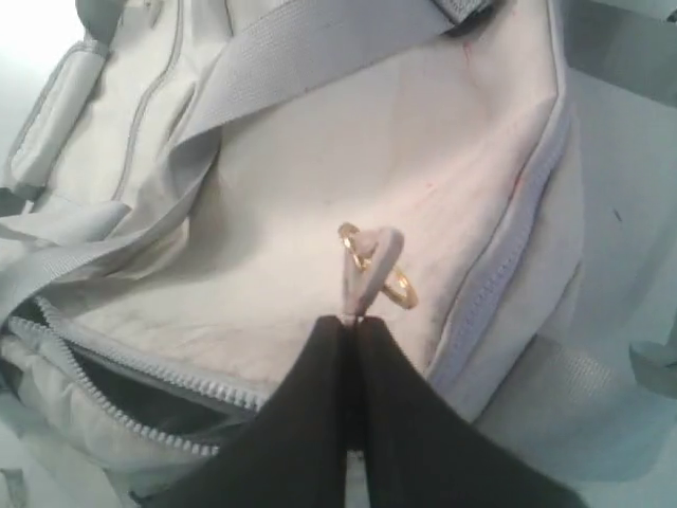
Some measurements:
measured depth of point column 348, row 328: 110 mm
camera-nearest of point column 662, row 52 and point column 293, row 392: Point column 293, row 392
range to point column 255, row 440: 72 mm
Euclidean distance point column 274, row 453 to point column 293, row 392: 18 mm
